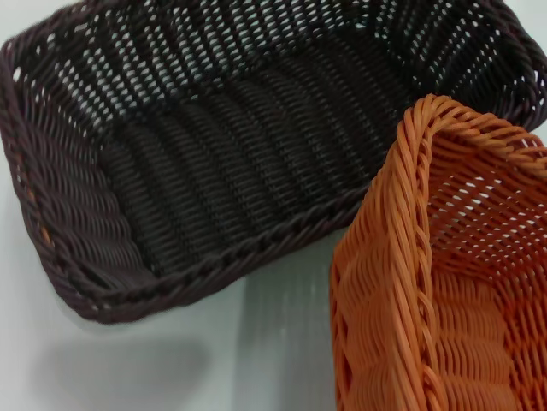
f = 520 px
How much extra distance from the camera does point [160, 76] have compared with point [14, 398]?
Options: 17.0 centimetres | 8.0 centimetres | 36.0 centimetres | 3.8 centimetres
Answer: 8.0 centimetres
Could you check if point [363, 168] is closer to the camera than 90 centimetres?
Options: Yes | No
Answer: Yes
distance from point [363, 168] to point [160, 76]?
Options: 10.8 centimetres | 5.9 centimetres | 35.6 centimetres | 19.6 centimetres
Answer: 19.6 centimetres
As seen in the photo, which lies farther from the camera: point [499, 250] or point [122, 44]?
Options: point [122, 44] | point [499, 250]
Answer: point [122, 44]
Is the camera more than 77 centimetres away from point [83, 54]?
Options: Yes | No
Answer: No
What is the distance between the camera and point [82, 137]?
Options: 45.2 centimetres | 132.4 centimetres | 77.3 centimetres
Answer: 45.2 centimetres
